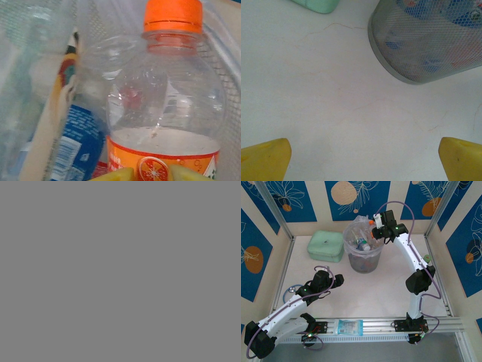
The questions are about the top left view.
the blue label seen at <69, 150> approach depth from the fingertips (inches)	2.5
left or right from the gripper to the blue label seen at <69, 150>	left
